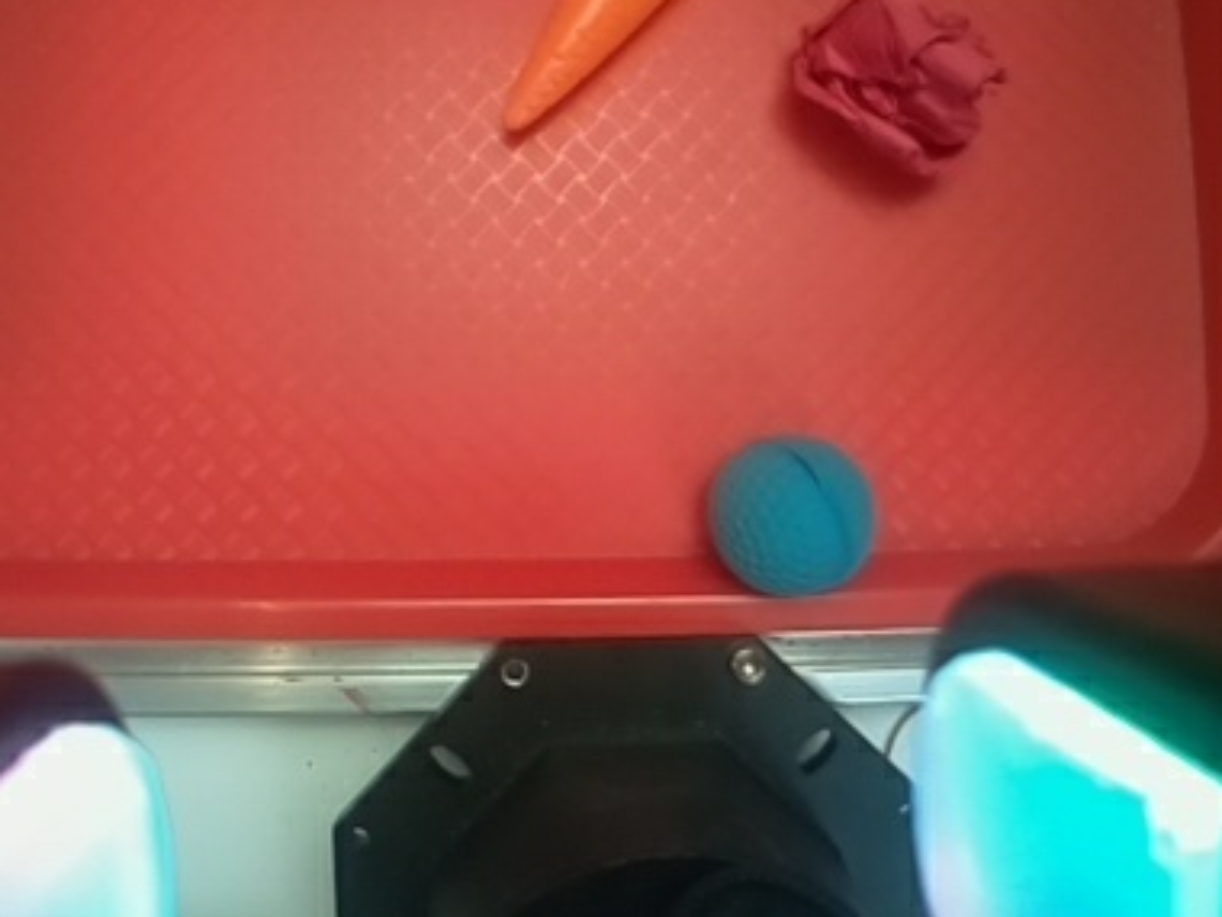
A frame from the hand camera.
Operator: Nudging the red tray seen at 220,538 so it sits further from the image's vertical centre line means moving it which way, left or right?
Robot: Left.
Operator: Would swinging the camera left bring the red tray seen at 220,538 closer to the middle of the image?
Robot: Yes.
